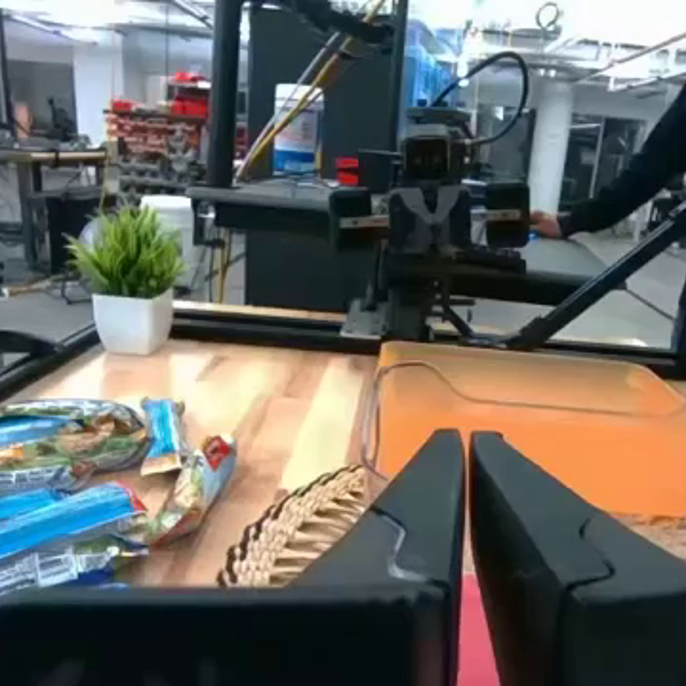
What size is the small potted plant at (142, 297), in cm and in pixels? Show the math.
Real size ≈ 17.1 cm
Endpoints: (113, 215), (160, 346)
Size in the image = √((160 - 113)² + (346 - 215)²) = 139 px
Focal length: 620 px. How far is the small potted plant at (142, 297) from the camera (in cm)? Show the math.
Distance = focal length · real size / size in the image = 620 · 17.1 / 139 = 76.3 cm
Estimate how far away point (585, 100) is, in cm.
374.2
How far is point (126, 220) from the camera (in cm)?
76.3
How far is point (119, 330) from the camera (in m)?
0.76
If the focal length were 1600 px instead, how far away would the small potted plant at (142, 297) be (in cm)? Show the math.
Distance = focal length · real size / size in the image = 1600 · 17.1 / 139 = 196.8 cm
